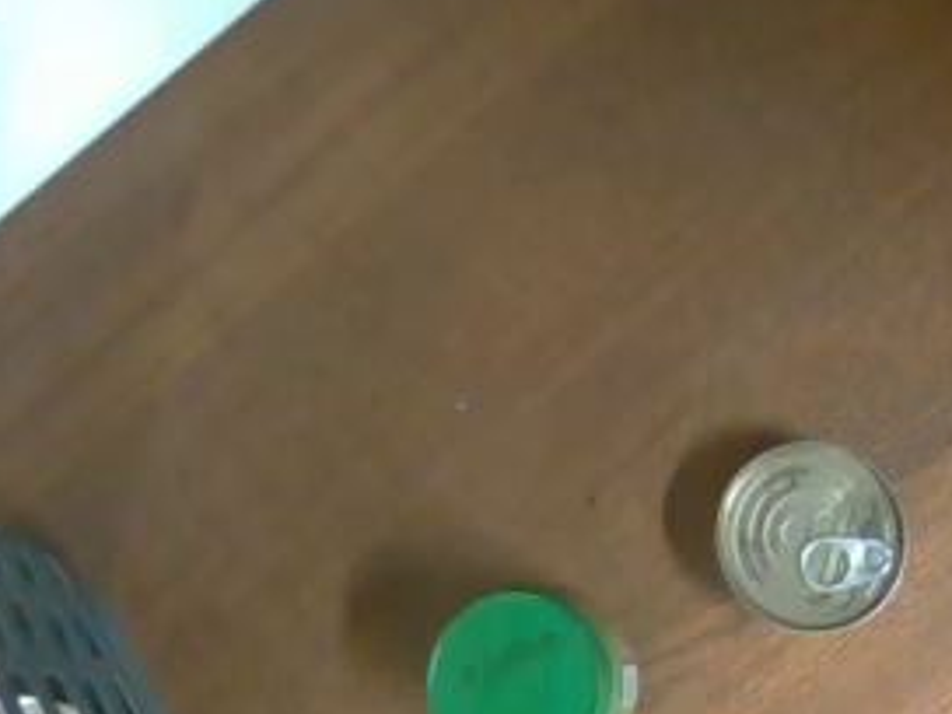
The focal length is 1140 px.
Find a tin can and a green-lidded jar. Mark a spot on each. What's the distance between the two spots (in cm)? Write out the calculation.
Tin can: at (810, 544), depth ≈ 45.6 cm
Green-lidded jar: at (530, 684), depth ≈ 41.2 cm
Gap across the image ≈ 11.7 cm
Depth gap = 45.6 - 41.2 = 4.4 cm
Distance = √(gap across the image² + depth gap²) = √(11.7² + 4.4²) = 12.5 cm
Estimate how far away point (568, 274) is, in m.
0.55
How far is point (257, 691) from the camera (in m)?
0.52
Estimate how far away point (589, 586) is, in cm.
50.0
